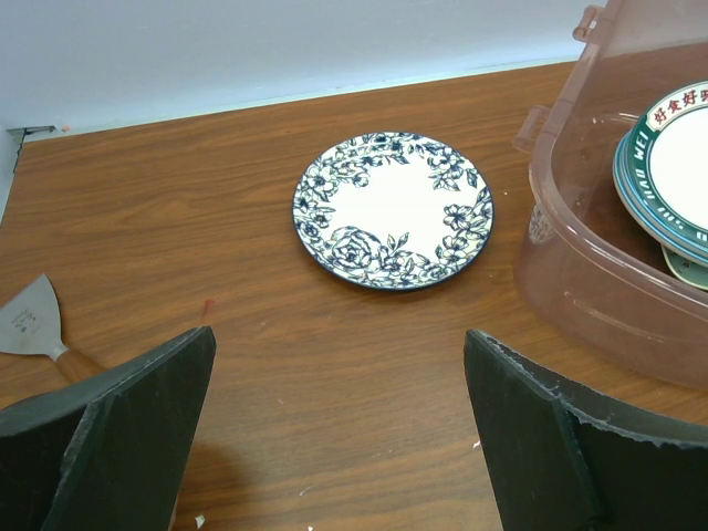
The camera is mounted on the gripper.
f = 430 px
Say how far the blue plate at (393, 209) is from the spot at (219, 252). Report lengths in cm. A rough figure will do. 19
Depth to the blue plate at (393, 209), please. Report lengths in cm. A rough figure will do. 48
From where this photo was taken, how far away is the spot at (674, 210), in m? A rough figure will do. 0.41
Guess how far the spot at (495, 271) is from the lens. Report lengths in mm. 447
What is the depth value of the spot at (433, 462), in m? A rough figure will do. 0.36
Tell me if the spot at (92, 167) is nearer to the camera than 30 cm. No
